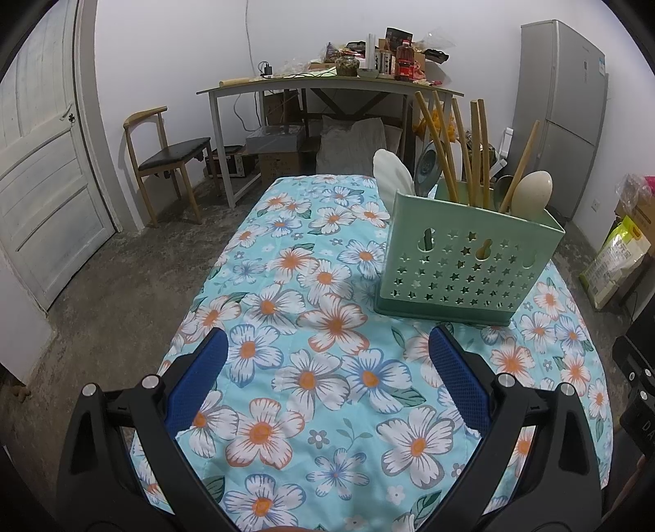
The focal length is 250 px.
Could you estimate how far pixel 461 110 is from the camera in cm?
167.7

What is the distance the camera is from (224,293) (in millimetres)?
280

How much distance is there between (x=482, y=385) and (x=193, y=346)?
0.26 m

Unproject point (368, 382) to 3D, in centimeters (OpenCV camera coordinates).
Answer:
(3.5, 11.0, 20.7)

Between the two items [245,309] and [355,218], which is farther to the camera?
[355,218]

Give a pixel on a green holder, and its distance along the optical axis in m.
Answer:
(471, 262), 0.209 m

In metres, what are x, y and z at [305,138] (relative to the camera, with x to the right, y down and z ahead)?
(-0.142, -0.740, 1.403)

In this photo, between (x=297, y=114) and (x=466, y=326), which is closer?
(x=466, y=326)

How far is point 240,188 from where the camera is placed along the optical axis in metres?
1.58

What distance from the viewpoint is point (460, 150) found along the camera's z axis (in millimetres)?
1555

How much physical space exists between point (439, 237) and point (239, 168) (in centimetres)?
180.1

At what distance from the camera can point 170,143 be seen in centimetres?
131.1

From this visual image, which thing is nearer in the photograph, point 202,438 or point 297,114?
point 202,438

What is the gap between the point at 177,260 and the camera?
106.0 centimetres

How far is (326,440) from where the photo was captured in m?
0.17

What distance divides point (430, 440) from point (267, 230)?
1.141ft

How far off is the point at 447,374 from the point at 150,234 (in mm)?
1604

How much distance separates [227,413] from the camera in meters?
0.18

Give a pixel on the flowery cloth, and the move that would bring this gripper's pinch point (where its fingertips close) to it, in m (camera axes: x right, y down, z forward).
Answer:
(287, 287), offset (-0.046, -0.005, 0.146)
